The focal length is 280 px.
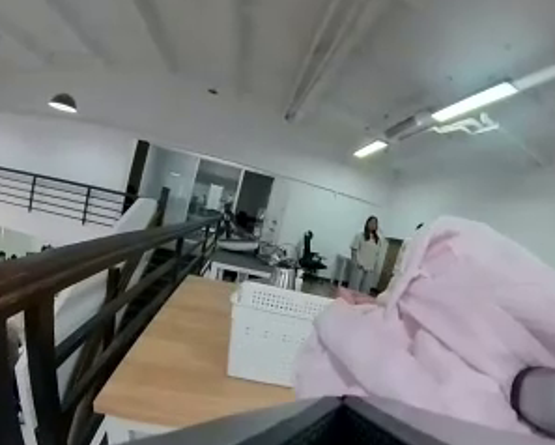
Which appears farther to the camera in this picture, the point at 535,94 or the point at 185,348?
the point at 535,94

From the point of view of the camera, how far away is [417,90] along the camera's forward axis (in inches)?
139.14

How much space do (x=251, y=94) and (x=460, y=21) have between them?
4.673 meters

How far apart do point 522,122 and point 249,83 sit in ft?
15.950

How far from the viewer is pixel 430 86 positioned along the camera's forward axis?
331.4 cm

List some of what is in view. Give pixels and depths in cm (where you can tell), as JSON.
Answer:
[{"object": "basket", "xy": [270, 333], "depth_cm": 67.0}, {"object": "pink clothes", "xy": [490, 322]}]

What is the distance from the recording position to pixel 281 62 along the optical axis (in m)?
4.472

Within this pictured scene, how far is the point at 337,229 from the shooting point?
6.462 metres

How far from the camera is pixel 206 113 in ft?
20.487

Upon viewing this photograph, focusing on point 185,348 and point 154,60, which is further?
point 154,60

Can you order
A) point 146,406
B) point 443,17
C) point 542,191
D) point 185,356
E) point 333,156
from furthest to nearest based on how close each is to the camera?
point 333,156 > point 542,191 > point 443,17 > point 185,356 > point 146,406

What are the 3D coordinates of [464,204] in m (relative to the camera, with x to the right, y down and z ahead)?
(3.069, -0.375, 4.023)

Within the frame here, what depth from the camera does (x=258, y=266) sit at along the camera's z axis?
252.5cm

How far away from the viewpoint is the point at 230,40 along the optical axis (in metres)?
4.149

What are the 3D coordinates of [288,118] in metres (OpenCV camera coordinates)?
(0.201, -2.301, 6.173)

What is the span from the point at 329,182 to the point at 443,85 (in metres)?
3.567

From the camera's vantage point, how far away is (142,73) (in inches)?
233.51

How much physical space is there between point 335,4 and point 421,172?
4010mm
